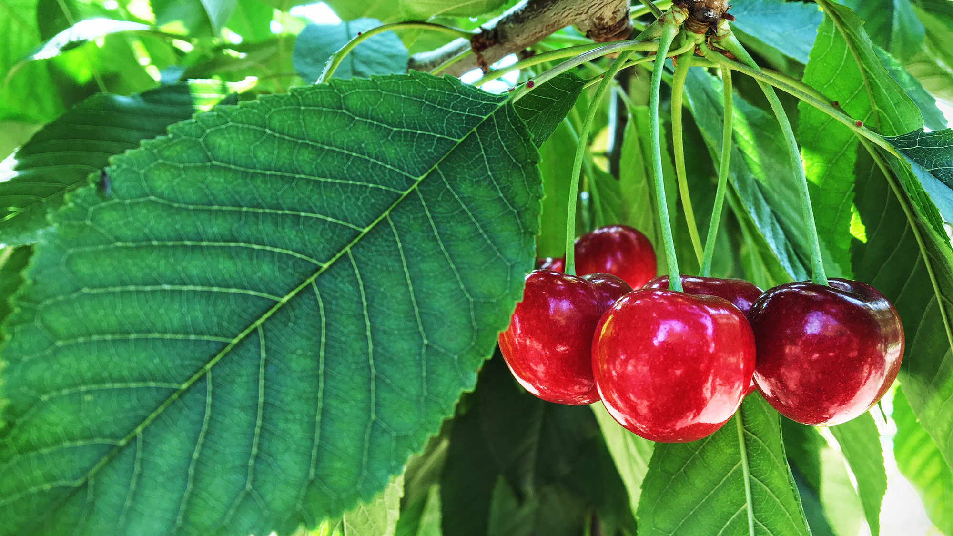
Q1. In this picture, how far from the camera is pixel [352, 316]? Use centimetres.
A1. 12.3 centimetres or so.

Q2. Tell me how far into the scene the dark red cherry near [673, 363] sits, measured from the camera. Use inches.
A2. Looks like 5.1 inches.

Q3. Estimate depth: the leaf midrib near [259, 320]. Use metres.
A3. Its depth is about 0.121 metres.

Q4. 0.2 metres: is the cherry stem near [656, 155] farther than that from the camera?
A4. no

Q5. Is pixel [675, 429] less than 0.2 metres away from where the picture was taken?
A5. yes

